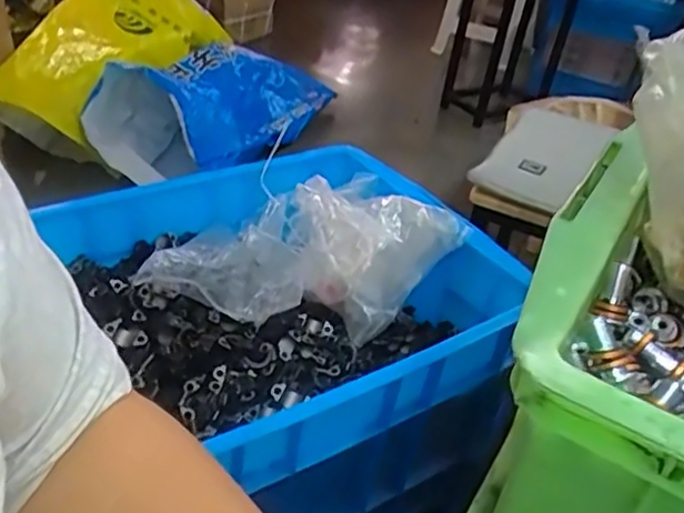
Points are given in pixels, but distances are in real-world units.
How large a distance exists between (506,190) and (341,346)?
0.451m

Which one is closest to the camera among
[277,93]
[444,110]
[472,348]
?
[472,348]

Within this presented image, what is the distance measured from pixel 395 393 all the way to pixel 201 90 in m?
1.489

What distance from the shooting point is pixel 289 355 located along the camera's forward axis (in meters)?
0.743

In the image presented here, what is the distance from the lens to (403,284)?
2.645 feet

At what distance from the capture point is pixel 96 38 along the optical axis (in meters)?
1.927

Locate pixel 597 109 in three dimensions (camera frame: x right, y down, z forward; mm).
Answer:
(684, -394, 1899)

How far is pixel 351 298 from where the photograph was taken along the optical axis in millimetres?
798

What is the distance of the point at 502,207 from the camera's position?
1.082 meters

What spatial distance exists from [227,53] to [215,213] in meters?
1.471

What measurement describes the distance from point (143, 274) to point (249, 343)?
0.131 metres

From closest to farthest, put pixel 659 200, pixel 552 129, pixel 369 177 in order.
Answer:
pixel 659 200, pixel 369 177, pixel 552 129

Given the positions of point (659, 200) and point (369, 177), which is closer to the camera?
point (659, 200)

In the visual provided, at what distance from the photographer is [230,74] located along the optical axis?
2.179 metres

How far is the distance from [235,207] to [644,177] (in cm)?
62.5

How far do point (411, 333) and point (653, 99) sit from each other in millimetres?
586

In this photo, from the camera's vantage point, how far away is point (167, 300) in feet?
2.440

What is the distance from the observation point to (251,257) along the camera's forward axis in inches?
29.22

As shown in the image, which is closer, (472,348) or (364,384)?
(364,384)

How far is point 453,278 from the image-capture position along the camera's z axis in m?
0.834

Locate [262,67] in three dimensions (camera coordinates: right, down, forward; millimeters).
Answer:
(-265, -631, 2310)

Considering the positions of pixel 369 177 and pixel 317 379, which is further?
pixel 369 177

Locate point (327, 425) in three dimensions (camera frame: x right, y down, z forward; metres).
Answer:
(-0.013, 0.144, 0.592)
